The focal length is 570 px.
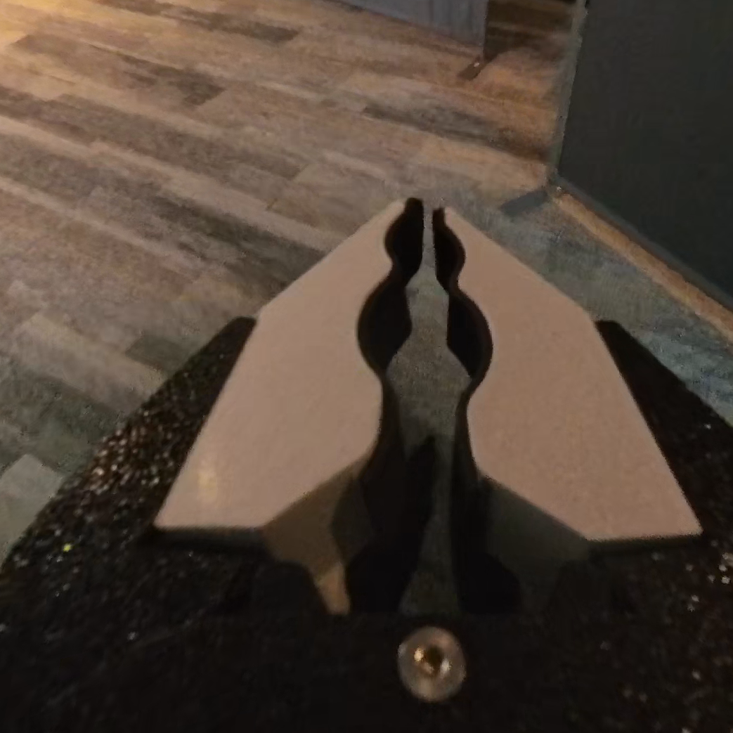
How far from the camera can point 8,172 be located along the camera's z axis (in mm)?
1745

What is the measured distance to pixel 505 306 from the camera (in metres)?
0.096

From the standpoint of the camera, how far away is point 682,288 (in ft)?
4.072

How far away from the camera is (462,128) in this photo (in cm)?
164.7

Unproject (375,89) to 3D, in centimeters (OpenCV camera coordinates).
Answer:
(4.2, -96.5, 181.2)

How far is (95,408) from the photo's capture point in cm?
126.3

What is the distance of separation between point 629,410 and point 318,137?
5.860ft

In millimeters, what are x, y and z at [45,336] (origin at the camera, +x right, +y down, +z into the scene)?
(-713, -93, 1383)

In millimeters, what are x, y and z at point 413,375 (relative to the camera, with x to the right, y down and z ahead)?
(112, 3, 1215)

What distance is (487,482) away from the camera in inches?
2.84

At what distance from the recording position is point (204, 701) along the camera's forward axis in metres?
0.055

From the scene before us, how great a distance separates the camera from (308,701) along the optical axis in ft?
0.177

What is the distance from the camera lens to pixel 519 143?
1.578 meters
